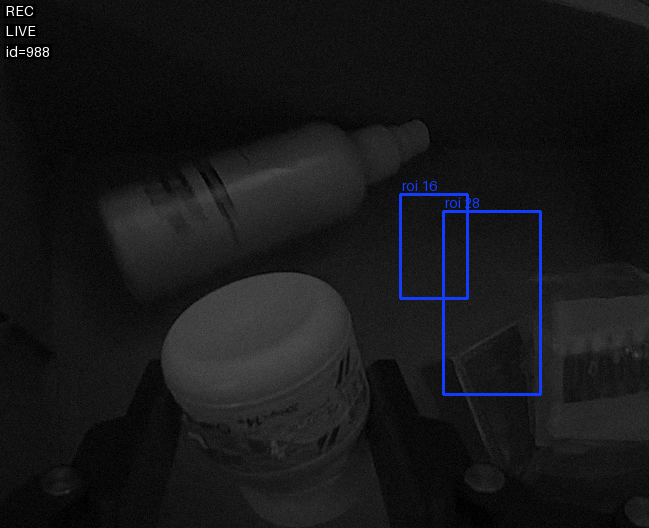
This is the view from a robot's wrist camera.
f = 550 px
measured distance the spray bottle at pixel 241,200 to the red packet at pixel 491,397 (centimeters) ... 11.5
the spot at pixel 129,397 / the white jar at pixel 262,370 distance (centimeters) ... 11.2
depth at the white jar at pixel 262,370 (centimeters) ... 9.2
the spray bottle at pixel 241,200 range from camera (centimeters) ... 18.0
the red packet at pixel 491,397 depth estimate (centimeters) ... 19.3
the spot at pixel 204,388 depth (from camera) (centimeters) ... 9.3
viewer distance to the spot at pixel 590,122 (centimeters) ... 24.5
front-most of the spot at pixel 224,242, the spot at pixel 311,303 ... spot at pixel 311,303
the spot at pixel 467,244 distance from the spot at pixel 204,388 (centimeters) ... 17.4
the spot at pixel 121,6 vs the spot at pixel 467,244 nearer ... spot at pixel 121,6
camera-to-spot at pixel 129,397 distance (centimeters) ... 18.3
